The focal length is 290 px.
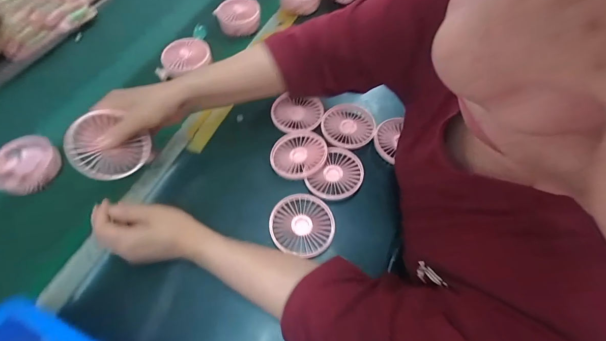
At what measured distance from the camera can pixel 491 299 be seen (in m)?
0.193

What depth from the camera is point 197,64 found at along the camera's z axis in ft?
1.790

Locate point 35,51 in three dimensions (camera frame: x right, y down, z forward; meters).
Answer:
(-0.565, -0.253, 0.593)

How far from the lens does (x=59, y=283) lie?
368 mm

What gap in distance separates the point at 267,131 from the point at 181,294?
275 mm

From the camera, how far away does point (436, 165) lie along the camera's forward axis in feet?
0.903

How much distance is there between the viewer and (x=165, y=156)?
460mm

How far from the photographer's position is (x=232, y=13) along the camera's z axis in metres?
0.601

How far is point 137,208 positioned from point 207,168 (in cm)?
13.0

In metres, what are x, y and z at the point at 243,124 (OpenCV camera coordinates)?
(-0.103, -0.080, 0.501)

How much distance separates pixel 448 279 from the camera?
0.791 feet

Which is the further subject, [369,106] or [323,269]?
[369,106]

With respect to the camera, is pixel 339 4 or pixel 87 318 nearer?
pixel 87 318

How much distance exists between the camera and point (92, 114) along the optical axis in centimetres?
35.0

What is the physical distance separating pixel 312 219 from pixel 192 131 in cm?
25.0

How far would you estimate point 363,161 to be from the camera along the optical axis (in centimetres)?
46.8

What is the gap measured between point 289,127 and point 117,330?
35.9cm

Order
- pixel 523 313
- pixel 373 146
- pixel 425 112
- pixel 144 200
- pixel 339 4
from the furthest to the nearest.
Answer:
pixel 339 4 > pixel 373 146 > pixel 144 200 > pixel 425 112 > pixel 523 313

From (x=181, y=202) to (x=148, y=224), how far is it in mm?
87

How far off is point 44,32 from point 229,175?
22.46 inches

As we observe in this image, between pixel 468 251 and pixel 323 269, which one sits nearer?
pixel 468 251

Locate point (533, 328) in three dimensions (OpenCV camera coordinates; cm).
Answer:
(12.4, 8.5, 16.2)

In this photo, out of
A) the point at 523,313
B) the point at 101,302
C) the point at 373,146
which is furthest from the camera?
the point at 373,146
